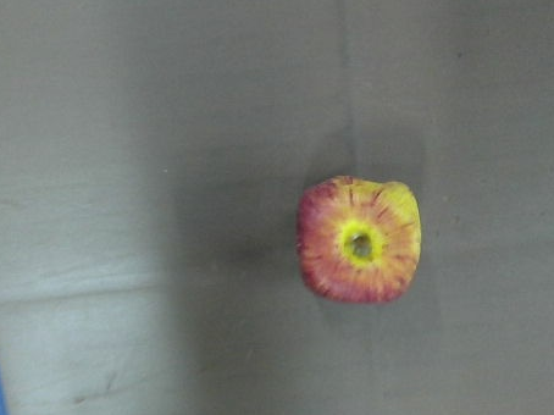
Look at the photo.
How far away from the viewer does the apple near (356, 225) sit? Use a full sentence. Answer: From where the picture was taken, the apple near (356, 225) is about 273 millimetres away.
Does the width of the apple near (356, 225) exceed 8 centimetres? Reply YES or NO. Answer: NO
